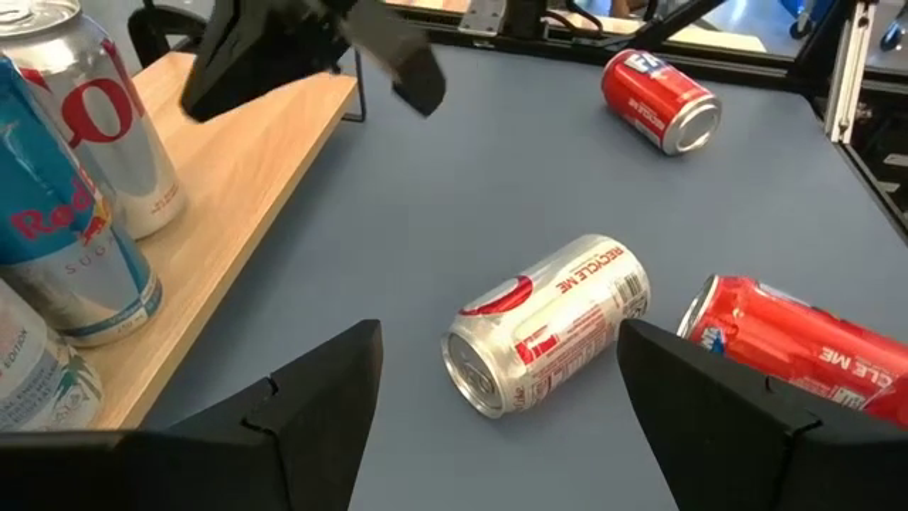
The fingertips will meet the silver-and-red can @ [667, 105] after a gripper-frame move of 186 millimeters to the right, 45 millimeters up and 359 millimeters forward.
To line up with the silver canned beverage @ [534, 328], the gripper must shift right.
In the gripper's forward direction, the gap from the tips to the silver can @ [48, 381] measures 51 millimeters.
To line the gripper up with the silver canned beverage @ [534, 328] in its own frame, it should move 28 millimeters to the right and 57 millimeters down.
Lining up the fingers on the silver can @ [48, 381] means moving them 167 millimeters to the left and 48 millimeters down.
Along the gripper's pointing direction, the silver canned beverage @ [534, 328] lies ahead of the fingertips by 111 millimeters.
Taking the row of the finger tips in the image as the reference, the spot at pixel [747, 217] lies above it.
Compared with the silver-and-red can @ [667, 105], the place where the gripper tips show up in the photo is lower.
